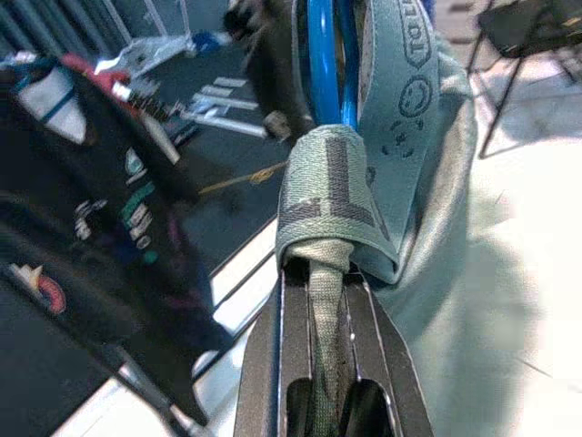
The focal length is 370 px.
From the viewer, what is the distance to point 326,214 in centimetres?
8.9

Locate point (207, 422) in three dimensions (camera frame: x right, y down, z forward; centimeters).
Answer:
(-22.6, 53.9, 96.2)

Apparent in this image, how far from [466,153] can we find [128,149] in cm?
59.1

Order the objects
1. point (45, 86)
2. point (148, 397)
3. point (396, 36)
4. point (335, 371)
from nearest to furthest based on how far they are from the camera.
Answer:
point (335, 371) → point (396, 36) → point (45, 86) → point (148, 397)

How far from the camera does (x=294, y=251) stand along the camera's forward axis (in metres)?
0.09

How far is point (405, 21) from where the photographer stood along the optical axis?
13.8 centimetres

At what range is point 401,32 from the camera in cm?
13.7

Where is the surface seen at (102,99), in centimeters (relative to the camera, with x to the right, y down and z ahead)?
(-29.6, -18.0, 56.8)

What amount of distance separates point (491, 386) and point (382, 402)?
0.96m

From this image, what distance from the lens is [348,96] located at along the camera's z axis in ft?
0.46

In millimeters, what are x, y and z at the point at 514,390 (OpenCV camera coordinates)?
(499, 394, 836)

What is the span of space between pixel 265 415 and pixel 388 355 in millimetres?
25

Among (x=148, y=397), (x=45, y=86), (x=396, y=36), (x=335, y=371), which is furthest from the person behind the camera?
(x=148, y=397)

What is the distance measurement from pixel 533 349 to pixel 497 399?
0.512ft

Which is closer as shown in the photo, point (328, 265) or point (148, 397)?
point (328, 265)

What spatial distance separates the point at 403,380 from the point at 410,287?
0.06 m

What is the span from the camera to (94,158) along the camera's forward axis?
1.784 ft

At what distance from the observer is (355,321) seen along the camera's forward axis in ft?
0.25

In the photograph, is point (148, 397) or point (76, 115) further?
point (148, 397)

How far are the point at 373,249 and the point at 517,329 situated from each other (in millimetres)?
1028

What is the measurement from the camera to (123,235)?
60.7cm

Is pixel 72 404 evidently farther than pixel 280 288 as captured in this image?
Yes

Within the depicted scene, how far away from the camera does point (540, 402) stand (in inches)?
31.76
